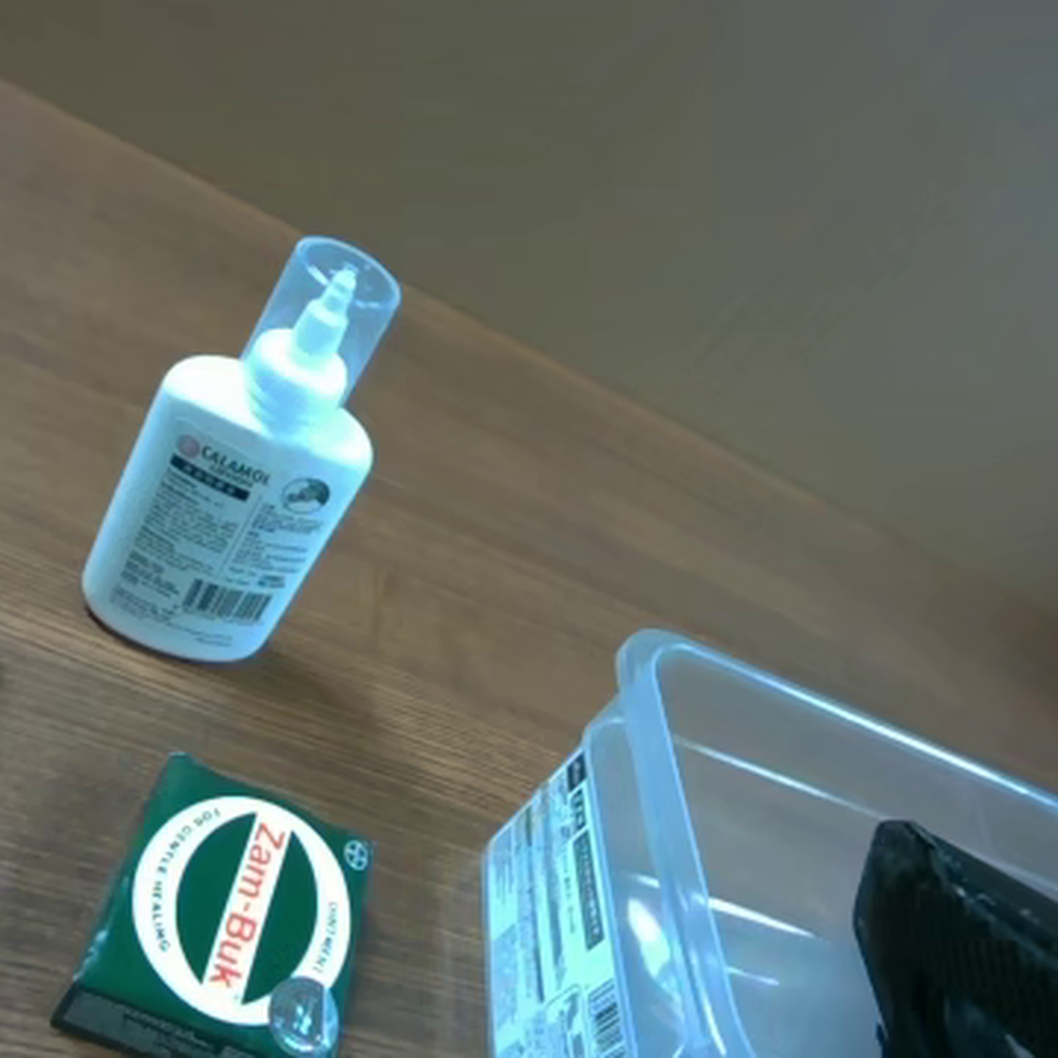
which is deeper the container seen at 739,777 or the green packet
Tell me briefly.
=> The farther one is the container.
